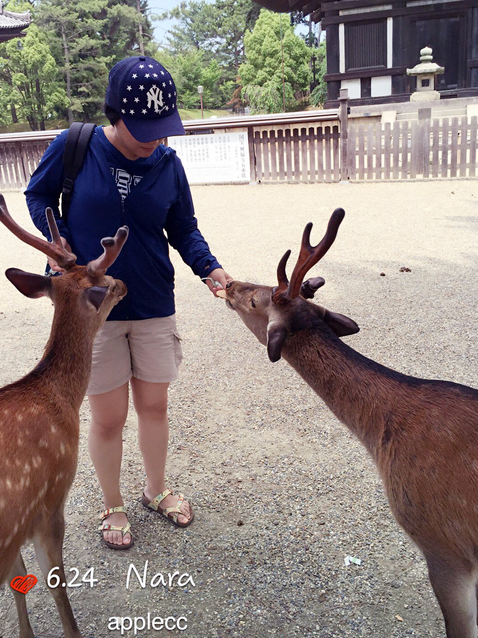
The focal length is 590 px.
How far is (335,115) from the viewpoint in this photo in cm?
1269

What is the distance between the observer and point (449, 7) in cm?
1699

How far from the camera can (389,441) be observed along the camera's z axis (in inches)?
84.6

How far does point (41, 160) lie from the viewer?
99.6 inches

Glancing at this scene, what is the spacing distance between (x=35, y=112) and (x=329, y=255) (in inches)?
1302

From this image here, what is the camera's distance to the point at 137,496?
3.15 m

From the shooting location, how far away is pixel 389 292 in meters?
6.13

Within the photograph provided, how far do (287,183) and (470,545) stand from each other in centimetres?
1224

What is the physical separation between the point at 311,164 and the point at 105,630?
1223 cm

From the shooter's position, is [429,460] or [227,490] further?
[227,490]

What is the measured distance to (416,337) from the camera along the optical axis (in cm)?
494

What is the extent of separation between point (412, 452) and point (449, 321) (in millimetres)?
3459

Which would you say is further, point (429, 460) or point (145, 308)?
point (145, 308)

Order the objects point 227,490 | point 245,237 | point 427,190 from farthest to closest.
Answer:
point 427,190
point 245,237
point 227,490

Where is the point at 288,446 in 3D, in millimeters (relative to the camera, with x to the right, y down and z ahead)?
(292, 748, 3498)

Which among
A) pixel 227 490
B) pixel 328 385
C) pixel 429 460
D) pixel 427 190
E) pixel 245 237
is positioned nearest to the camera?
pixel 429 460

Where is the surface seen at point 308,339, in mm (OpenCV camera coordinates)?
(296, 88, 2503)

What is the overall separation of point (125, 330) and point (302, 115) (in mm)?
11262

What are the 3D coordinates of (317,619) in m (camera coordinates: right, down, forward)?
(0.31, 1.16, 2.31)

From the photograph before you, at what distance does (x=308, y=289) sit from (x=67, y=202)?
1.13 metres

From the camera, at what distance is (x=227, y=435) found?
3.66 m

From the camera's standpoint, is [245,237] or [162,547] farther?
[245,237]

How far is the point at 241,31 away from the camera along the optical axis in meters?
54.8
